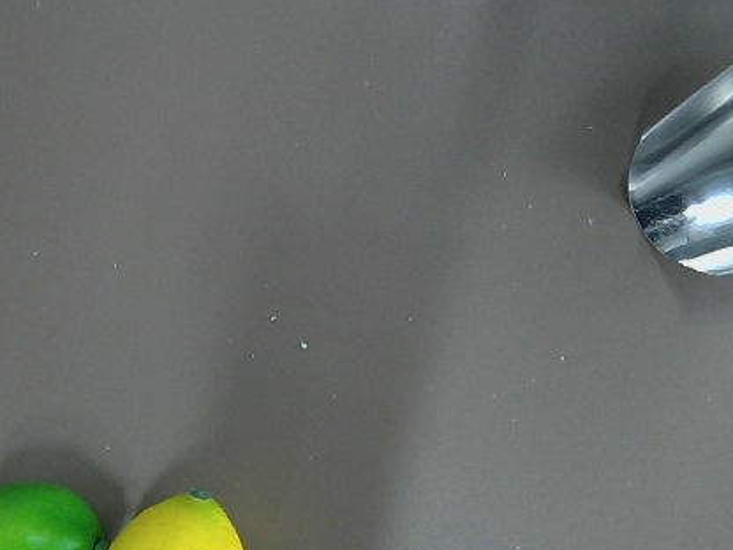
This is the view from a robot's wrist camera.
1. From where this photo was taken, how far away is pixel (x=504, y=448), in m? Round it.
0.37 meters from the camera.
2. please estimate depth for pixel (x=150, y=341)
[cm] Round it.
Its depth is about 39 centimeters.
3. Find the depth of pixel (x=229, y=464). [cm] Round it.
Estimated at 39 centimeters.
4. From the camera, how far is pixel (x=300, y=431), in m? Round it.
Roughly 0.38 meters from the viewpoint.
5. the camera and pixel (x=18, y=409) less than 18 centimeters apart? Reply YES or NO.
NO
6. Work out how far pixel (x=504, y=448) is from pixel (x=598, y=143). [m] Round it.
It's about 0.15 meters.
